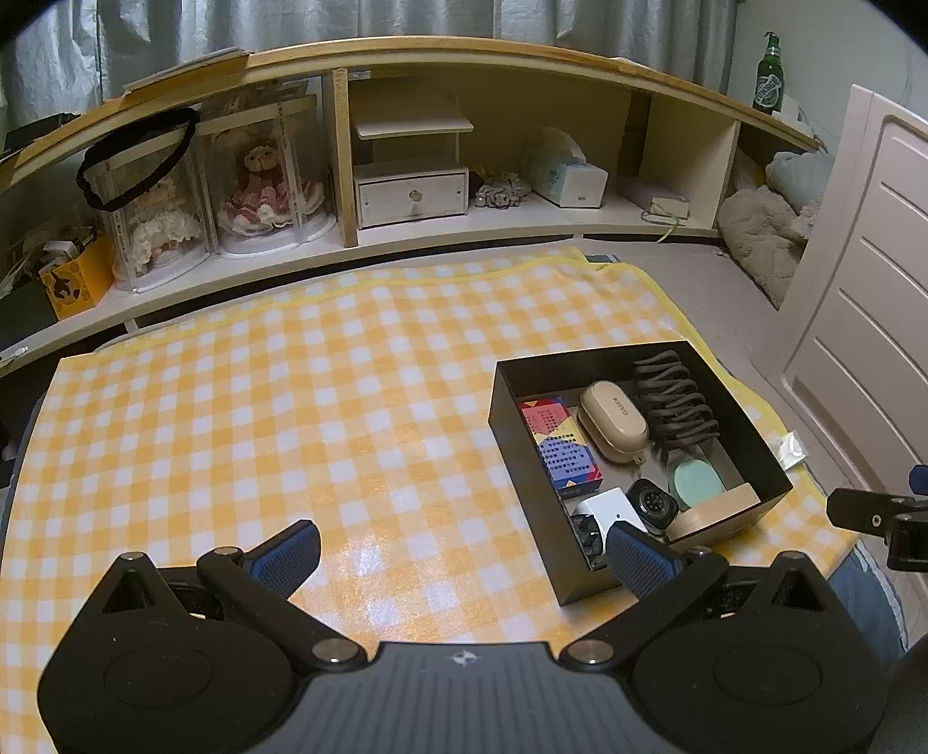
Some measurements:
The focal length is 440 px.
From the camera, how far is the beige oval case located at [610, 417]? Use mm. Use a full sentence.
Seen from the camera, the beige oval case located at [610, 417] lies at a depth of 345 mm.
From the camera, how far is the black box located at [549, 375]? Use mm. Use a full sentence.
Seen from the camera, the black box located at [549, 375] lies at a depth of 364 mm.
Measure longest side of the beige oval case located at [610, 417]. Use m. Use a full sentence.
From one end to the other, the beige oval case located at [610, 417] is roughly 0.081 m.
